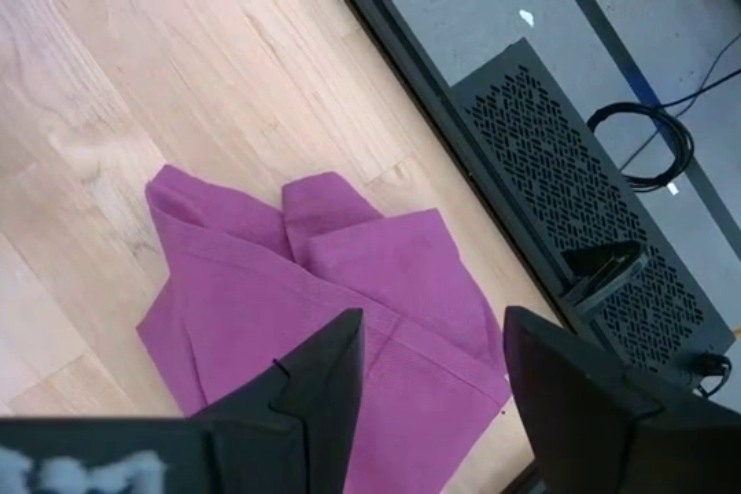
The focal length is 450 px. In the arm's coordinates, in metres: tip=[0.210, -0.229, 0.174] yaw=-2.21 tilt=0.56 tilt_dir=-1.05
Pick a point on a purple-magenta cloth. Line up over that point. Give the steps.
Purple-magenta cloth: pixel (321, 302)
Going straight down, the gripper lands at: (338, 320)
Error right in the picture ≈ -0.015 m
Error up in the picture ≈ 0.010 m
Picture right, in the arm's axes = (cos(yaw), sin(yaw)) = (cos(-2.21), sin(-2.21)) = (-0.597, -0.803)
Picture up, in the arm's axes = (-sin(yaw), cos(yaw)) = (0.803, -0.597)
Move = error right * picture right + error up * picture up = -0.015 * (-0.597, -0.803) + 0.010 * (0.803, -0.597) = (0.017, 0.006) m
New position = tip + move = (0.210, -0.229) + (0.017, 0.006) = (0.227, -0.223) m
Length of the move = sqrt(0.017^2 + 0.006^2) = 0.018 m
Already lined up (within 0.02 m)? 0.018 < 0.02, so yes
